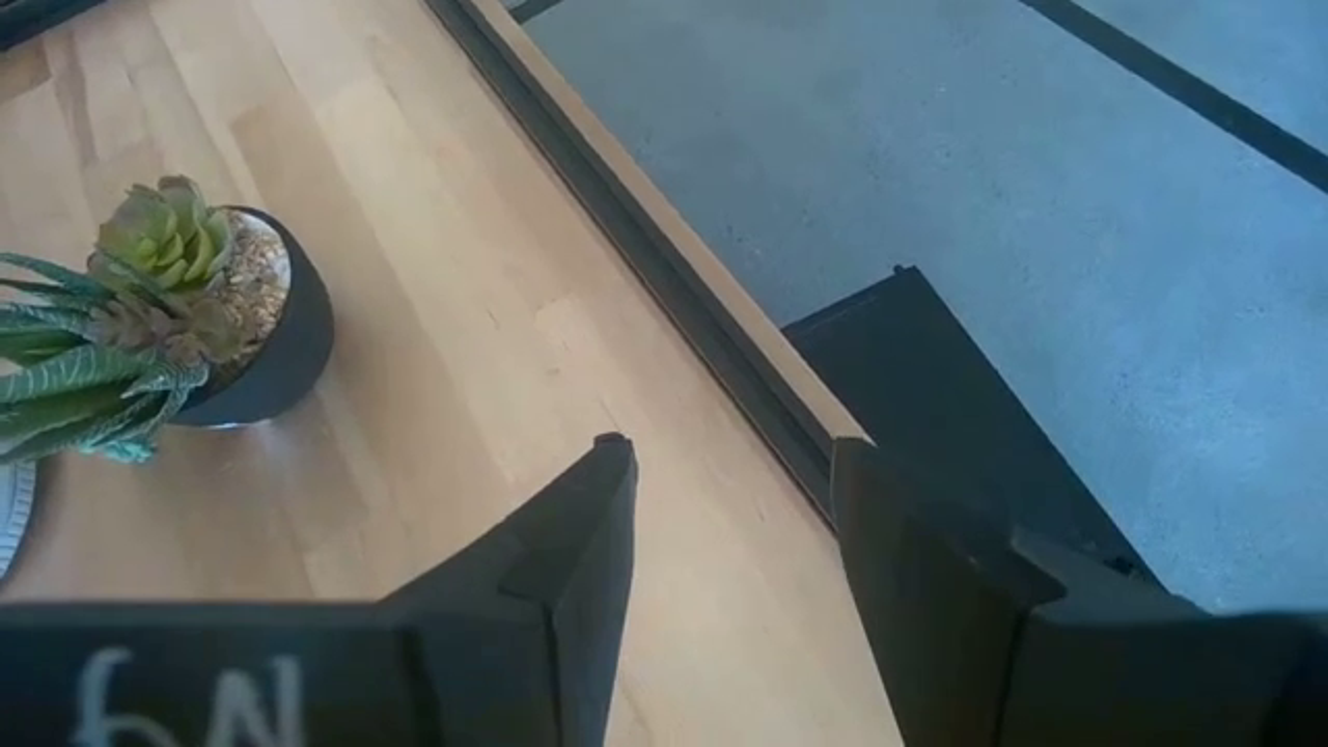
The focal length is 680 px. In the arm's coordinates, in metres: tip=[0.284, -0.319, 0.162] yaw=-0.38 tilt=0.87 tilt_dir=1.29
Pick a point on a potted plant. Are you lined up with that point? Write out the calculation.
Potted plant: pixel (177, 312)
Going straight down, the gripper lands at: (741, 633)
Error right in the image ≈ -0.210 m
Error up in the image ≈ 0.107 m
Image right, in the arm's axes = (cos(yaw), sin(yaw)) = (cos(-0.38), sin(-0.38)) = (0.929, -0.371)
Image up, in the arm's axes = (-sin(yaw), cos(yaw)) = (0.371, 0.929)
Move = error right * image right + error up * image up = -0.210 * (0.929, -0.371) + 0.107 * (0.371, 0.929) = (-0.155, 0.177) m
Target = tip + move = (0.284, -0.319) + (-0.155, 0.177) = (0.129, -0.142) m
Length of the move = sqrt((-0.155)^2 + 0.177^2) = 0.235 m
Lined up (within 0.02 m)? 0.235 >= 0.02, so no
